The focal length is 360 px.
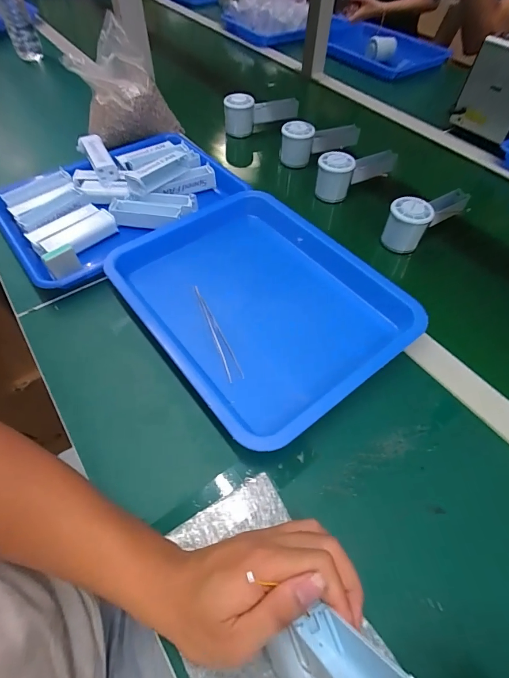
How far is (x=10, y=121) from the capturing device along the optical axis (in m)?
1.025

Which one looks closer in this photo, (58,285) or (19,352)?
(58,285)

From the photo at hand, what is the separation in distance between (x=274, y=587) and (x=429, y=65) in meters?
1.260

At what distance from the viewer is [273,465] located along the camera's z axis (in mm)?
343

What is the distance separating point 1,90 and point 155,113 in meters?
0.682

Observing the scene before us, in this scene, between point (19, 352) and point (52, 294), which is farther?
point (19, 352)

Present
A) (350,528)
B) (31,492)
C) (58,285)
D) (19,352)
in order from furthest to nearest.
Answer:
(19,352) → (58,285) → (350,528) → (31,492)

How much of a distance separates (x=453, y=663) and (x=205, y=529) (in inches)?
8.05

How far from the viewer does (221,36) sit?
3.753ft

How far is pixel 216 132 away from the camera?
2.892 ft

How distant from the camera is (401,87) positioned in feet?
3.394

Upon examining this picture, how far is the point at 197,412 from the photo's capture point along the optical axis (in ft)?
1.245

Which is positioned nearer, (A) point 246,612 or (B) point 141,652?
(A) point 246,612

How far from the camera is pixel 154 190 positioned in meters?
0.533

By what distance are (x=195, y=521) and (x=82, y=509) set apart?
0.092 meters

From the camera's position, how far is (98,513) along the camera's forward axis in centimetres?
28.6

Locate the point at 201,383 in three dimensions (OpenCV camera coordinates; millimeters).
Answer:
(-56, 47, 383)

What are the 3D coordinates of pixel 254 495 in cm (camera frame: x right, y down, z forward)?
(0.0, 14.1, 32.6)

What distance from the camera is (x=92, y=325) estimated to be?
44.4 centimetres

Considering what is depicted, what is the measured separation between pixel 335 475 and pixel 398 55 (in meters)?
1.123

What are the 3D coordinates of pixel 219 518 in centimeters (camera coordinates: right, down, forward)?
(-3.0, 15.7, 31.6)

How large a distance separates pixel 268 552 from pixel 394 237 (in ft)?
1.438

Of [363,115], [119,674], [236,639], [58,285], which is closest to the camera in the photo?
[236,639]
